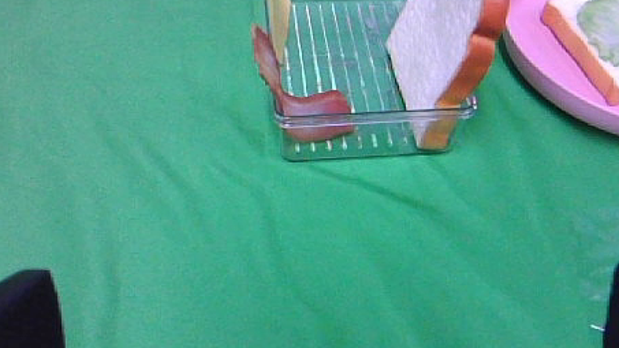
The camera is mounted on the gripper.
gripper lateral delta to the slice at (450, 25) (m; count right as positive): 0.079
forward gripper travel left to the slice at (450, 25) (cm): 32.5
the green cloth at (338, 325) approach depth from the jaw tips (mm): 221
